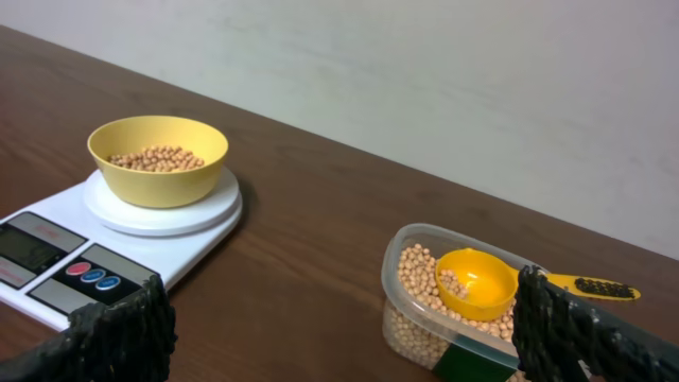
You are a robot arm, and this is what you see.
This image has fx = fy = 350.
Measure the straight-line distance from point column 610, row 278 to point column 439, row 207. In centimetres, please. Leave out the unit.
Answer:
23.7
Less than 10 centimeters between the lens and point column 99, row 144? (yes/no)
Answer:
No.
From the camera's point of view, how much farther is point column 439, row 207 than point column 587, row 356? In centimetres, please. Leave out the unit.
Answer:
44.5
Work out how far point column 610, row 278 is from the camera's viewpoint. In centimetres, please. Leave out the unit.
Answer:
45.3
